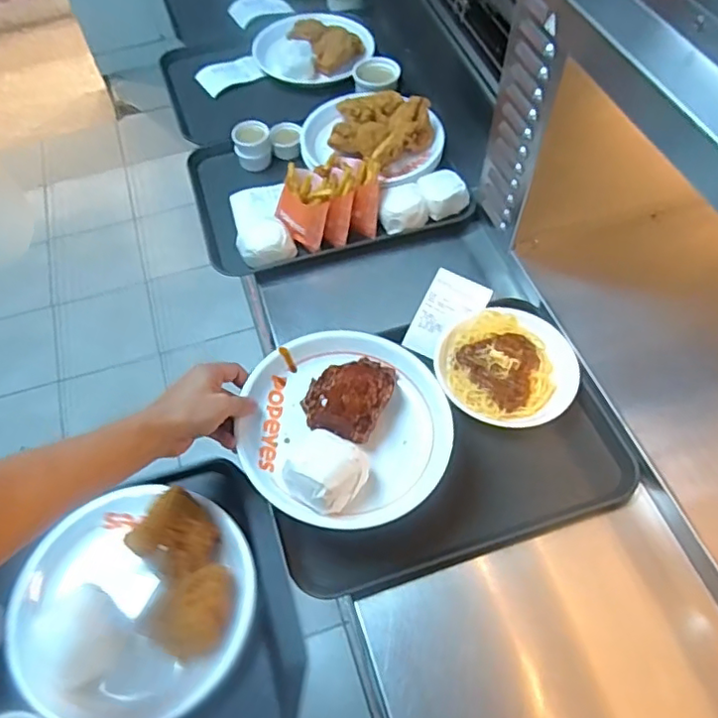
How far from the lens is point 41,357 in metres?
1.73

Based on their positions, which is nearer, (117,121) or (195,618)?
(195,618)

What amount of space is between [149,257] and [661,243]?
1524mm

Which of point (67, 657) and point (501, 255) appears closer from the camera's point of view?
point (67, 657)

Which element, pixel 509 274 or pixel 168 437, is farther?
pixel 509 274

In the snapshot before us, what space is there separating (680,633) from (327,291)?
60.2 cm

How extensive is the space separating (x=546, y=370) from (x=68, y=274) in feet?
5.37

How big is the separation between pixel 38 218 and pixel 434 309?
174.9 cm

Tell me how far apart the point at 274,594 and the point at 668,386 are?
509mm

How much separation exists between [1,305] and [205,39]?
3.645ft

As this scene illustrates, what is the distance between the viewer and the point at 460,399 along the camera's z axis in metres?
0.72

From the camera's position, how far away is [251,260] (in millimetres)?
838

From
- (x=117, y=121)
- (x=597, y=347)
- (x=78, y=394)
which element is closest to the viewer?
(x=597, y=347)

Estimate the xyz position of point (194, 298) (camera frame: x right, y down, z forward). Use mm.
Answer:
(-498, -185, 1810)

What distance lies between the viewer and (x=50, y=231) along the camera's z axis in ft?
6.50

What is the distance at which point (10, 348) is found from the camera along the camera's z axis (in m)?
1.73

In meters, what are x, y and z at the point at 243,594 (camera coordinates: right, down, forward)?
(-0.109, 0.223, 0.562)

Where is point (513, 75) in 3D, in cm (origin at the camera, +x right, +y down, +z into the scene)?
(17.8, -32.7, 70.1)

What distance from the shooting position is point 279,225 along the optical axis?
2.788 feet

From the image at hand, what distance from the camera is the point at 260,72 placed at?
43.11 inches

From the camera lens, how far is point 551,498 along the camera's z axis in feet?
2.26

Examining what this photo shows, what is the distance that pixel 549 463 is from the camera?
2.337 feet

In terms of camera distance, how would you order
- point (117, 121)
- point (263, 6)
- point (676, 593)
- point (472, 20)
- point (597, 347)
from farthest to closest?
point (117, 121) > point (263, 6) > point (472, 20) > point (597, 347) > point (676, 593)
